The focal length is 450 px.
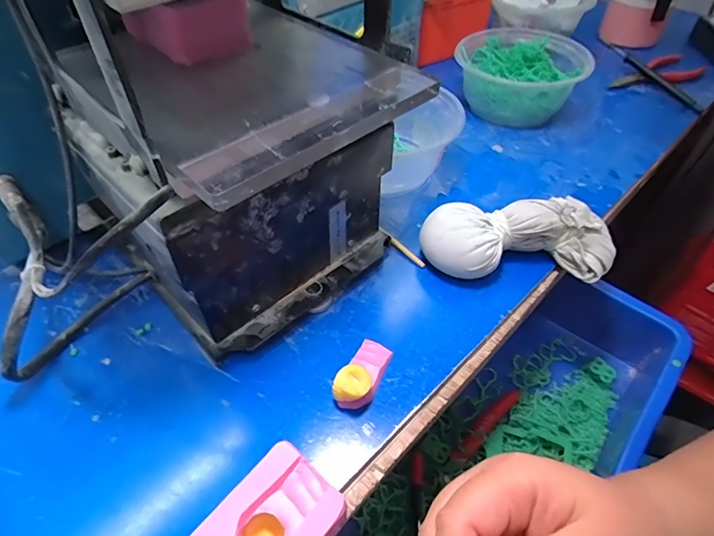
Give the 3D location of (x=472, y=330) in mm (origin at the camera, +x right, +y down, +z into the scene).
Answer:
(79, 43, 309)

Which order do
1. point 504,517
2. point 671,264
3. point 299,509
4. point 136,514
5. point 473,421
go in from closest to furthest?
point 504,517 → point 299,509 → point 136,514 → point 473,421 → point 671,264

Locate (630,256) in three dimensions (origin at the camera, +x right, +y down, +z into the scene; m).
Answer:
(0.530, -0.022, 0.872)

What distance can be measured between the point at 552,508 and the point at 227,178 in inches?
7.19

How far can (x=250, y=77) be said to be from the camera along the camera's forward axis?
9.07 inches

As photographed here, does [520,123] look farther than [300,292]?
Yes

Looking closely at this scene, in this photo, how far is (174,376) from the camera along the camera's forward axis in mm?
286

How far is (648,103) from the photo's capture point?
0.508 m

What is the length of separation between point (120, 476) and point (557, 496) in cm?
22.2

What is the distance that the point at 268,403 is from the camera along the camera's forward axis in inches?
10.80

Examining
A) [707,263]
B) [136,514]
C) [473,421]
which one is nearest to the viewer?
[136,514]

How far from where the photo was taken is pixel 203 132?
7.62 inches

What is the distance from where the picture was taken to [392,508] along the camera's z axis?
34.9 cm

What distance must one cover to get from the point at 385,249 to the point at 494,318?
9.9 centimetres

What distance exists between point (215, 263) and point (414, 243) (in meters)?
0.176

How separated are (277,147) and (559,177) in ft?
1.070

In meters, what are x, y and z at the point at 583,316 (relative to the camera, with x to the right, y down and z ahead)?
(0.229, 0.049, 0.454)

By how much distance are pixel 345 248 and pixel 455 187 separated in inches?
5.63

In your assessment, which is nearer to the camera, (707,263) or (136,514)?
(136,514)

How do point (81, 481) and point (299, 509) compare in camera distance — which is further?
point (81, 481)

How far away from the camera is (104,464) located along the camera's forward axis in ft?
0.824

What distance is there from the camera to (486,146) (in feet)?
1.497

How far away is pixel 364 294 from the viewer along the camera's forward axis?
330mm
